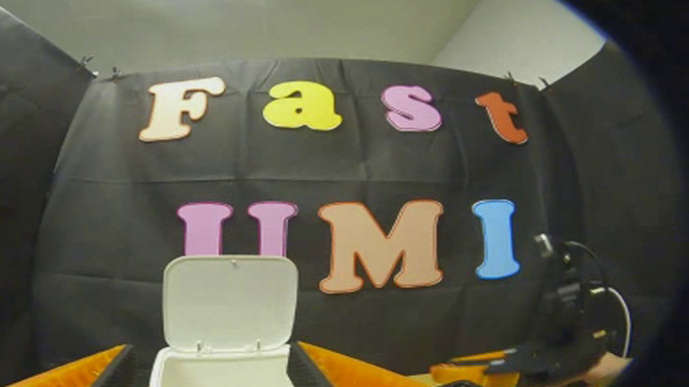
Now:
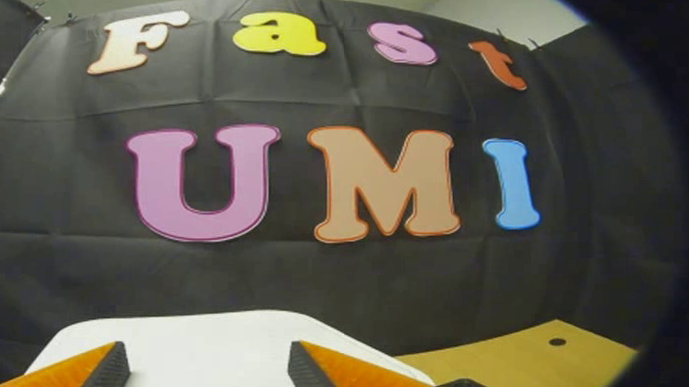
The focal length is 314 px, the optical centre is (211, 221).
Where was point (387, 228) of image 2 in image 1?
[378, 282]
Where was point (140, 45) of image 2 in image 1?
[184, 114]
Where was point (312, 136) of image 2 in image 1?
[322, 211]
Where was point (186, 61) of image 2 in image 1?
[223, 135]
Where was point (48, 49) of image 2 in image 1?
[100, 106]
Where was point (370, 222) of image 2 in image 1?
[365, 278]
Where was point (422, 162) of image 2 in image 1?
[413, 229]
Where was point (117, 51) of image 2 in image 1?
[164, 119]
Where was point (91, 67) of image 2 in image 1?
[141, 133]
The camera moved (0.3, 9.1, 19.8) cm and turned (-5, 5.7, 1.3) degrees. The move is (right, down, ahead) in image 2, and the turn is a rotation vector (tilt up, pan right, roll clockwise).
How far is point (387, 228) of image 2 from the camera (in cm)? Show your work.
Match in image 1: (378, 282)
Lens distortion: too large to triangulate
Estimated depth ≈ 57.8 cm
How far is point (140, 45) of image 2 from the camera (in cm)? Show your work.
Match in image 1: (184, 114)
Lens distortion: too large to triangulate
Estimated depth ≈ 73.0 cm
